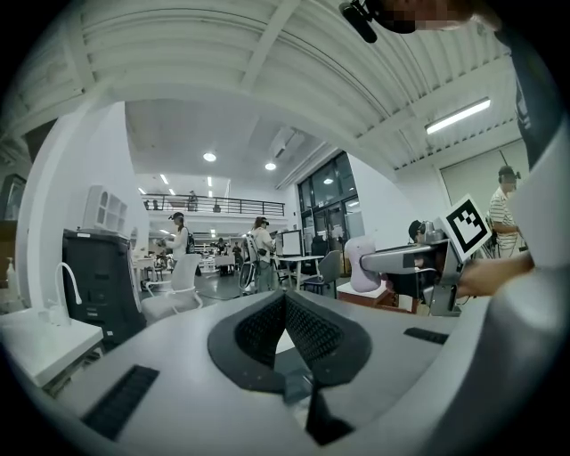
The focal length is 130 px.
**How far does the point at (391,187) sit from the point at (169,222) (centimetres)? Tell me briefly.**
The distance is about 759 cm.

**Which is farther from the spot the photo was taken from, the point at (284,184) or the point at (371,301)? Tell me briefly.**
The point at (284,184), I'd say.

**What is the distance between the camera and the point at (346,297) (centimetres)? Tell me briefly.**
Close to 116 cm.

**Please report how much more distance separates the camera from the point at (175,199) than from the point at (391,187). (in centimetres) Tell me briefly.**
The point at (175,199) sits 211 cm further back.

